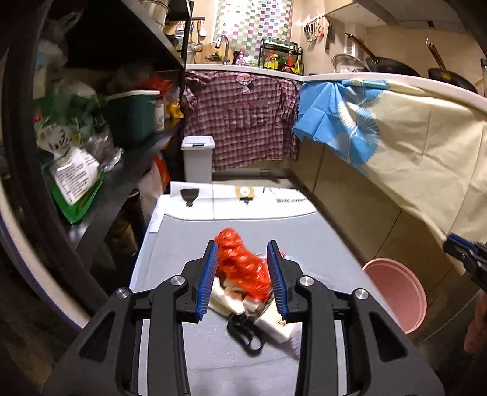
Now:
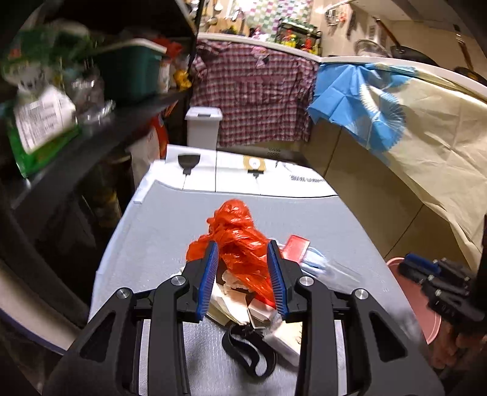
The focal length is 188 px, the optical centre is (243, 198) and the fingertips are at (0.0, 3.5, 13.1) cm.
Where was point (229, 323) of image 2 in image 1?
[231, 314]
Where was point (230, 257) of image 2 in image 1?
[227, 268]
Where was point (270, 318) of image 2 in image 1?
[259, 308]
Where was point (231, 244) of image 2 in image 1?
[227, 260]
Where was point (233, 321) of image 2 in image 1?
[233, 312]
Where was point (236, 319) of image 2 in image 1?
[235, 311]
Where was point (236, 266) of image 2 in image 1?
[231, 274]
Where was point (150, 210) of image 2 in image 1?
[163, 239]
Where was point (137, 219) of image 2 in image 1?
[155, 247]
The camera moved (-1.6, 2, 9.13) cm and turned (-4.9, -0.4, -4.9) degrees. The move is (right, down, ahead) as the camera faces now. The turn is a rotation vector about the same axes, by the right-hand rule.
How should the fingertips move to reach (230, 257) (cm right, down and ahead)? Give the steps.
Same point in image 1: (227, 268)
Lens distortion: small
Without the rotation = (227, 268) rotated by (4.9, 0.4, 4.9) degrees = (224, 249)
Disparity in y = 249 - 257 = -8 px, too small to triangulate
Depth: about 18.4 cm
Right of the camera: about -1.4 cm
Down from the camera: about 6.0 cm
Offset = (right, down, depth) - fingertips = (-1.4, 6.0, 18.4) - (0.0, 3.5, 13.1) = (-1.4, 2.5, 5.3) cm
Would closing now pinch that exact spot? no
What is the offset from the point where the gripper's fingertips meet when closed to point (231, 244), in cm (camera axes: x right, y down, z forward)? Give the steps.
Same point in image 1: (227, 260)
Lens distortion: small
Without the rotation = (227, 260) rotated by (4.9, 0.4, 4.9) degrees = (224, 241)
Disparity in x = 224 - 231 = -7 px, too small to triangulate
Depth: about 18.4 cm
Right of the camera: about -1.3 cm
Down from the camera: about 4.7 cm
Offset = (right, down, depth) - fingertips = (-1.3, 4.7, 18.4) - (0.0, 3.5, 13.1) = (-1.3, 1.2, 5.3) cm
Would closing now pinch that exact spot? no
